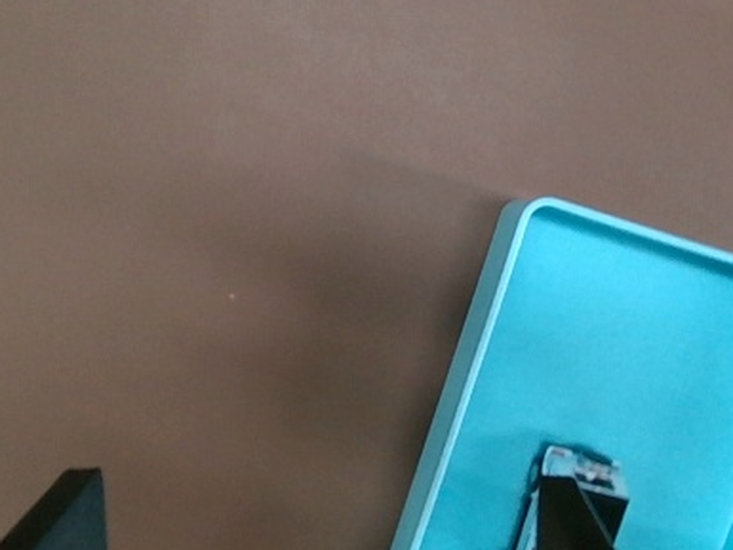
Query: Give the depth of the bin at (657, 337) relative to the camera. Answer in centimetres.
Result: 49.1 cm
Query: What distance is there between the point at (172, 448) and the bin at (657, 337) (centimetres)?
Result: 33.6 cm
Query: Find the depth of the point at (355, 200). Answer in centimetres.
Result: 47.6 cm
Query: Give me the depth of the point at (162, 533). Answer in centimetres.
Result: 52.4 cm
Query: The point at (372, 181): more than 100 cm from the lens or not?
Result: No
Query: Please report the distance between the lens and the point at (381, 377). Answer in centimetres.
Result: 50.0 cm
